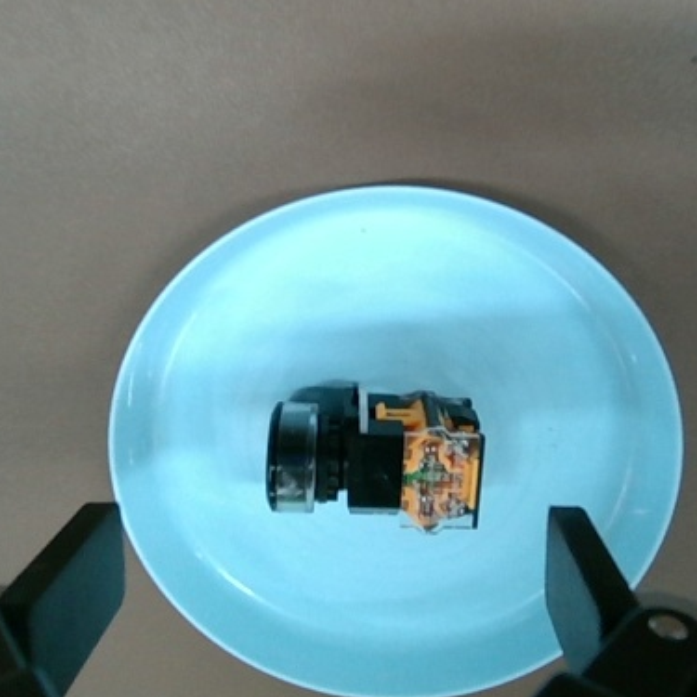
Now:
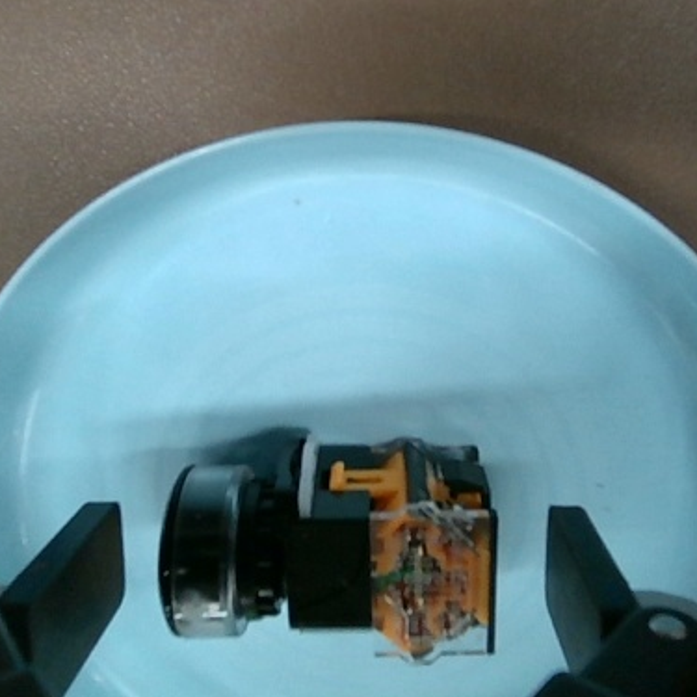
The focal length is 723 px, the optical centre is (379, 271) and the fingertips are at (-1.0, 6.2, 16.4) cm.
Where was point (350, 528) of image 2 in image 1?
[391, 441]
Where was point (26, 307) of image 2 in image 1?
[177, 298]
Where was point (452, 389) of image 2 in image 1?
[454, 357]
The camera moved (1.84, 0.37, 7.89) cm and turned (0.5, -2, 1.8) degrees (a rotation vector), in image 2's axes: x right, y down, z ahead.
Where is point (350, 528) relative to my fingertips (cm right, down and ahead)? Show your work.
In image 1: (391, 441)
Lens distortion: small
With the camera's turn undone = (391, 441) rotated by (-0.5, 2, -1.8) degrees = (422, 447)
Shift in y = 447 - 528 = -81 px
Pixels from centre = 447 - 271 = 176 px
Depth = (focal length × move down - pixels from centre × move ahead) / shift = (723 × 0.37 - 176 × 7.89) / (-81) = (267.51 - 1388.64) / (-81) = -1121.13 / (-81) = 13.8 cm
Right of the camera = (x - centre x) × depth / focal length = (350 - 379) × 13.8 / 723 = -0.6 cm
Down from the camera = (y - centre y) × depth / focal length = (528 - 271) × 13.8 / 723 = 4.9 cm
Offset = (right, down, depth) - fingertips = (-0.6, 4.9, 13.8) - (-1.0, 6.2, 16.4) = (0.4, -1.3, -2.6) cm
Would the fingertips close on that exact spot? maybe
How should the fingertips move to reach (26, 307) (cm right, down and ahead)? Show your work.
In image 1: (177, 298)
Lens distortion: small
With the camera's turn undone = (177, 298) rotated by (-0.5, 2, -1.8) degrees = (205, 310)
Shift in x = 205 - 26 = 179 px
Pixels from centre = 205 - 379 = -174 px
Depth = (focal length × move right - pixels from centre × move ahead) / shift = (723 × 1.84 - (-174) × 7.89) / 179 = (1330.32 - (-1372.86)) / 179 = 2703.18 / 179 = 15.1 cm
Right of the camera = (x - centre x) × depth / focal length = (26 - 379) × 15.1 / 723 = -7.4 cm
Down from the camera = (y - centre y) × depth / focal length = (307 - 271) × 15.1 / 723 = 0.8 cm
Offset = (right, down, depth) - fingertips = (-7.4, 0.8, 15.1) - (-1.0, 6.2, 16.4) = (-6.4, -5.4, -1.3) cm
Would the fingertips close on that exact spot? no
